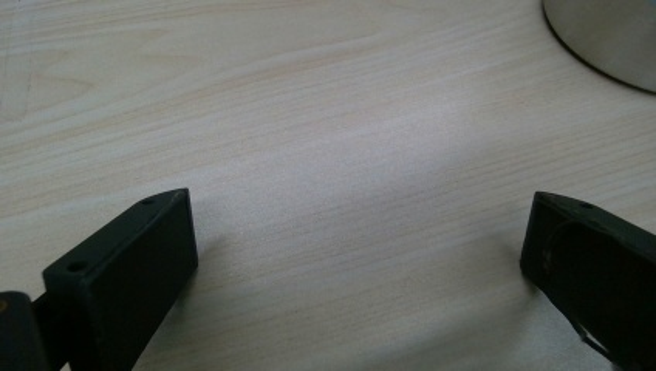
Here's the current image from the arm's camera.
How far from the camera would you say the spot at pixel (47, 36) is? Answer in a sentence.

From where the picture was taken, the spot at pixel (47, 36) is about 17.8 cm away.

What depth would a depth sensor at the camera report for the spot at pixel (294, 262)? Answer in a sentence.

Seen from the camera, the spot at pixel (294, 262) lies at a depth of 13.2 cm.

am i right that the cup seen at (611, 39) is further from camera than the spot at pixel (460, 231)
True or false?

true

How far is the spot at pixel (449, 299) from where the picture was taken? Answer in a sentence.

Along the camera's viewing axis, the spot at pixel (449, 299) is 12.7 cm out.

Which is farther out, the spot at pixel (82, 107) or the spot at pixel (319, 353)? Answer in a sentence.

Checking the spot at pixel (82, 107) against the spot at pixel (319, 353), the farther from the camera turns out to be the spot at pixel (82, 107).

